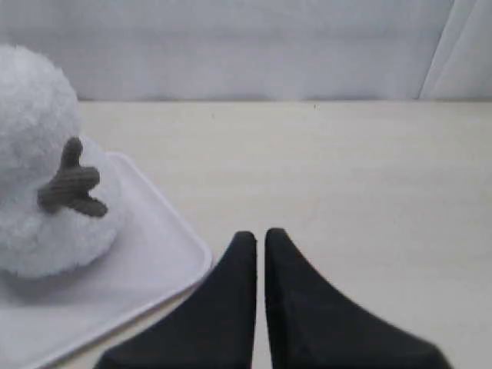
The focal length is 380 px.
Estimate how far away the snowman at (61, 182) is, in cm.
32.5
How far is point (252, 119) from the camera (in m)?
0.633
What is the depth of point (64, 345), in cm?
29.6
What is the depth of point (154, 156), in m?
0.530
